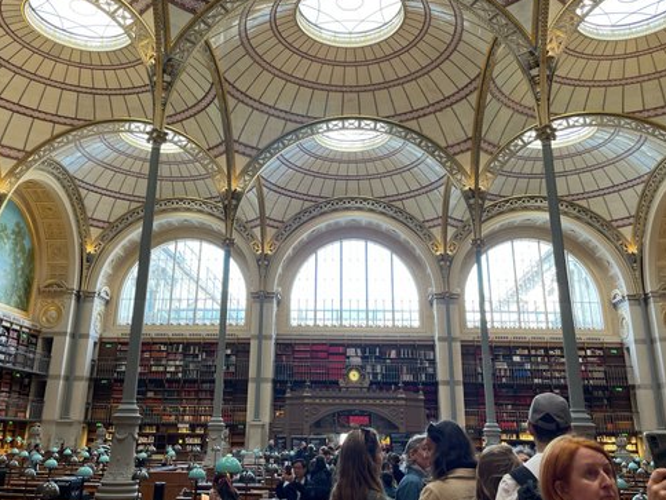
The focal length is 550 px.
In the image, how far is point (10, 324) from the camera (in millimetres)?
21552

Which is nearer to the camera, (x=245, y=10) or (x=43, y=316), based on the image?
(x=245, y=10)

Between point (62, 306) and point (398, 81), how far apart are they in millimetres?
16904

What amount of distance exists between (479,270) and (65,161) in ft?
55.6

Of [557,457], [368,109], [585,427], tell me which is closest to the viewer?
[557,457]

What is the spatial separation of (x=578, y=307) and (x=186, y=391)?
61.0 ft

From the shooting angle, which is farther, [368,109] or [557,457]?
[368,109]

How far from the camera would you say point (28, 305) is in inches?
908

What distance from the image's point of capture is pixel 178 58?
40.1 ft

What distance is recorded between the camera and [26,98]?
1825cm

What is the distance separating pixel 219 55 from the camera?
1734cm

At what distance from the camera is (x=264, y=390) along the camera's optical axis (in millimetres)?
23730

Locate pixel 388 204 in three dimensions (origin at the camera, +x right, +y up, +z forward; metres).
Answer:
(2.57, 2.10, 25.54)

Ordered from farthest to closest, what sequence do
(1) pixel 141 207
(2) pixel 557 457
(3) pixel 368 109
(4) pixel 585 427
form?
1. (1) pixel 141 207
2. (3) pixel 368 109
3. (4) pixel 585 427
4. (2) pixel 557 457

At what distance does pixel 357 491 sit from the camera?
2871 mm

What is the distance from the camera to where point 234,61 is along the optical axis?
18137 mm

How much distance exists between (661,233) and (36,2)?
2457cm

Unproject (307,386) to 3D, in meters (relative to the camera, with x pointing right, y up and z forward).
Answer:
(-1.14, -6.07, 24.51)

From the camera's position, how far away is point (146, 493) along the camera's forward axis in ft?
39.7

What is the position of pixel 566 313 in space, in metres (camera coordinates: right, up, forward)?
(4.56, -1.24, 10.95)

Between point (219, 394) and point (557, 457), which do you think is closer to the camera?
point (557, 457)

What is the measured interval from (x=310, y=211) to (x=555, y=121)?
1152 centimetres

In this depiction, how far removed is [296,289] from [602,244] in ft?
45.4
